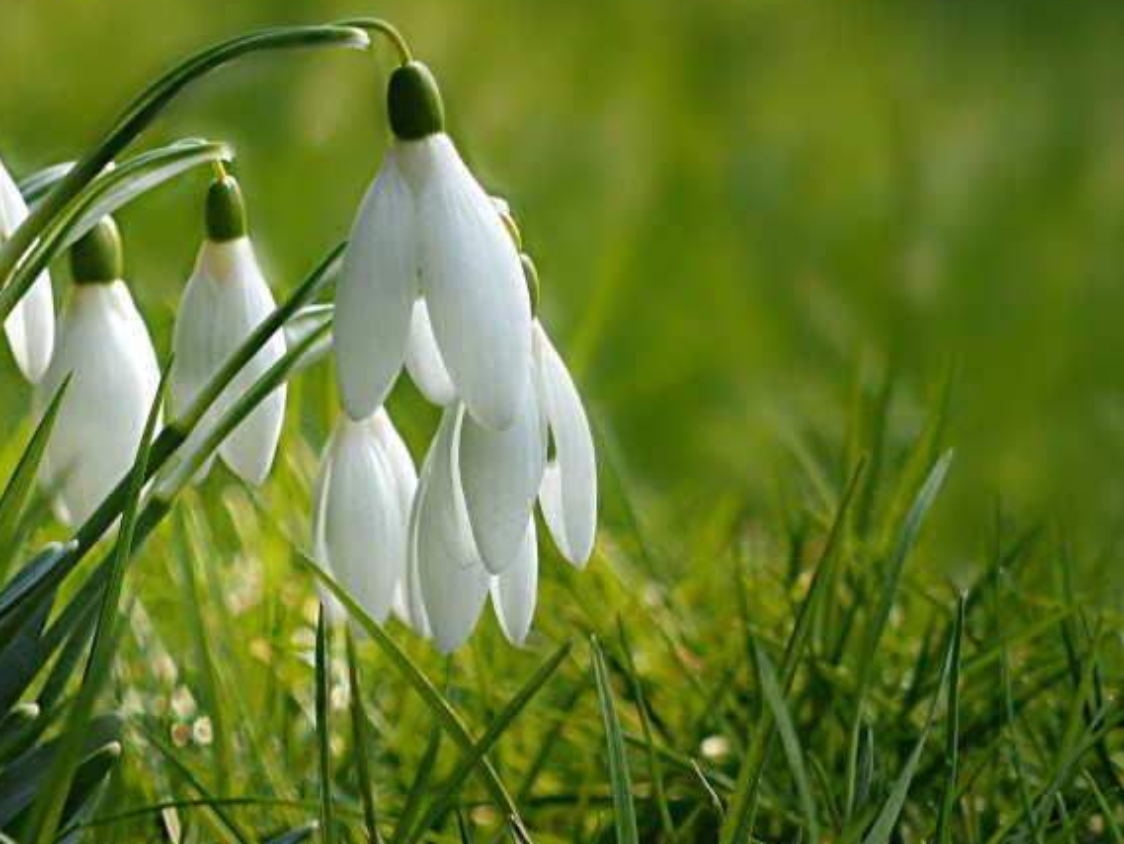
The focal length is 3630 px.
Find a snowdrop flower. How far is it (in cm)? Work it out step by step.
Position in the image: (502, 503)
Opposite edges: (441, 649), (534, 271)
Span in pixels = √((534 - 441)² + (649 - 271)²) = 389 px
Physical span ≈ 3.3 cm
Depth = focal length × physical span / span in pixels = 3630 × 3.3 / 389 = 30.8 cm
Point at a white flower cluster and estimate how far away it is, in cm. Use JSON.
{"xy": [380, 325], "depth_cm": 28.7}
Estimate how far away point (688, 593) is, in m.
0.424
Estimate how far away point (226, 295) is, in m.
0.304
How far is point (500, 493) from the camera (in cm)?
29.4
